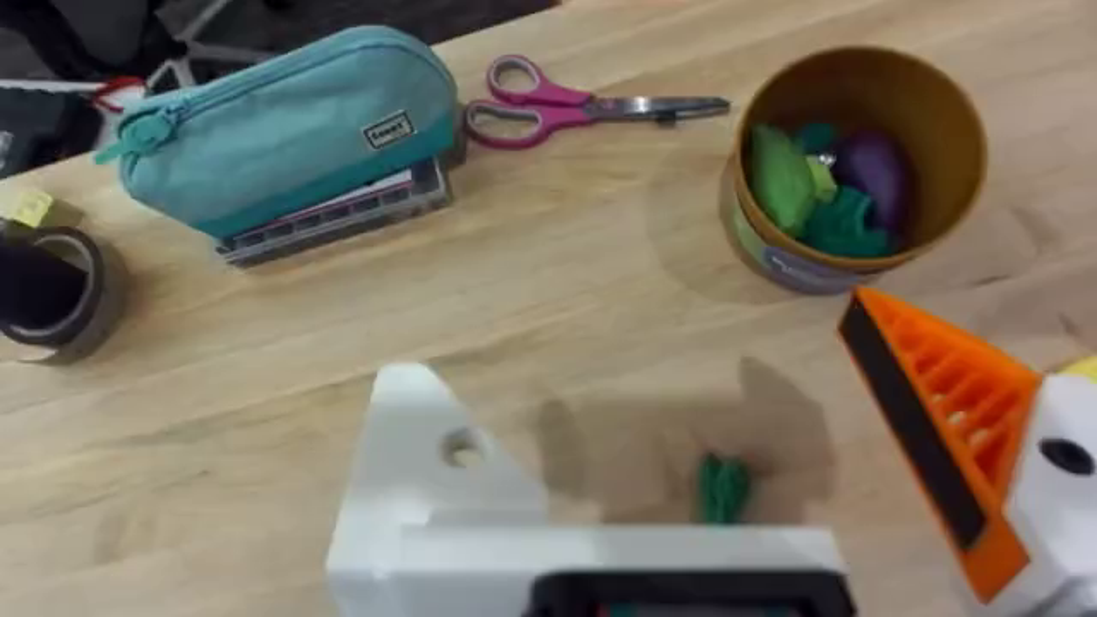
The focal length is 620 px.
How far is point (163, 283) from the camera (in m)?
0.554
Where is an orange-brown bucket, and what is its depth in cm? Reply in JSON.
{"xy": [857, 163], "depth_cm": 43.6}
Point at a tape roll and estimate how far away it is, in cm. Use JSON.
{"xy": [48, 293], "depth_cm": 51.2}
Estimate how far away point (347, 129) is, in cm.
44.8
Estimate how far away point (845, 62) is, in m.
0.402
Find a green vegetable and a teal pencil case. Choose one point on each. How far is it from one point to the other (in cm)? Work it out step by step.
Green vegetable: at (724, 489), depth ≈ 42.1 cm
Teal pencil case: at (281, 127), depth ≈ 44.1 cm
Gap in the image plane ≈ 39.6 cm
Depth gap = 44.1 - 42.1 = 2.0 cm
Straight-line distance = √(gap in the image plane² + depth gap²) = √(39.6² + 2.0²) = 39.7 cm
